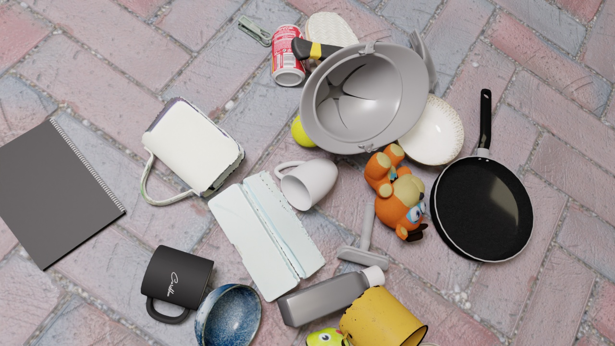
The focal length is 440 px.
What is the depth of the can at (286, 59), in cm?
84.5
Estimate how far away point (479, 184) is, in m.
0.841
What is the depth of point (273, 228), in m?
0.709
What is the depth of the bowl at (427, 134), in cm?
85.1
